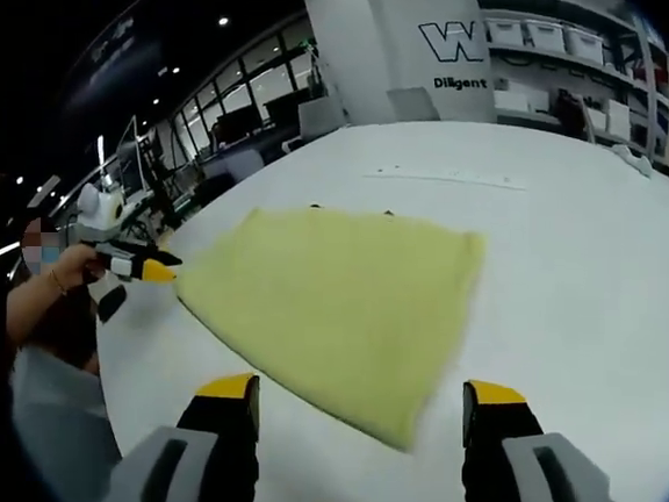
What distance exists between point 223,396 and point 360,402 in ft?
0.30

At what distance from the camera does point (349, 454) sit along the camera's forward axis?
106 millimetres

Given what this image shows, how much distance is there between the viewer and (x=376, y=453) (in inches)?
4.05

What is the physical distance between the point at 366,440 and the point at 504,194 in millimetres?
341

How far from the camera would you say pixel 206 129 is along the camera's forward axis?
15.210 feet

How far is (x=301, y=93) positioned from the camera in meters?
2.82

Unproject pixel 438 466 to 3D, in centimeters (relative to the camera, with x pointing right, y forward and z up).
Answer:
(5.4, 8.5, -11.7)

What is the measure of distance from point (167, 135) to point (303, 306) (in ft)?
21.39

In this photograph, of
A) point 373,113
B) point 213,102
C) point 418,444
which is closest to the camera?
point 418,444

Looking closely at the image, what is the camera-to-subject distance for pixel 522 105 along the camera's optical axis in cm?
116.9

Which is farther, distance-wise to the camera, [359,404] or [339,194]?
[339,194]

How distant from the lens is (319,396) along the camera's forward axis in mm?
144

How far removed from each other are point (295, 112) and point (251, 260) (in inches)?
133.05

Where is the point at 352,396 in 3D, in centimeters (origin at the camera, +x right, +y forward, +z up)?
(1.0, 13.8, -9.4)

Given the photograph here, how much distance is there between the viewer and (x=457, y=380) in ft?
0.41

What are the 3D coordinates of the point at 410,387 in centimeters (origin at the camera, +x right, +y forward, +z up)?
(4.7, 13.2, -8.6)

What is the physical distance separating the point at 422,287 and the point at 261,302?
15.5cm

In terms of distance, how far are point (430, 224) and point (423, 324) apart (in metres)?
0.13

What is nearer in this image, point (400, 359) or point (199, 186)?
point (400, 359)

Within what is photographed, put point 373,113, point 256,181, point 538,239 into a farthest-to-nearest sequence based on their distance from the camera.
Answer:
point 373,113, point 256,181, point 538,239

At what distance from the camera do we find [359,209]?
0.34 metres

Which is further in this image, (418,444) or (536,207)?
(536,207)

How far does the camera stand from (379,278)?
214mm
